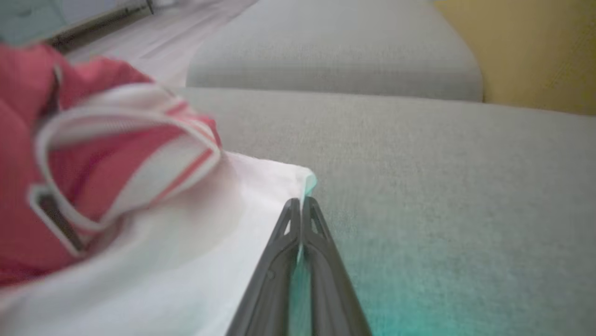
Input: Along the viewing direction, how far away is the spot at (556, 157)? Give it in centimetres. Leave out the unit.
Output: 13.1
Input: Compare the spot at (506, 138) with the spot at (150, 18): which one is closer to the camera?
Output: spot at (506, 138)
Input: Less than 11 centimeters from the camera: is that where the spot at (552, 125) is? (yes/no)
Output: No
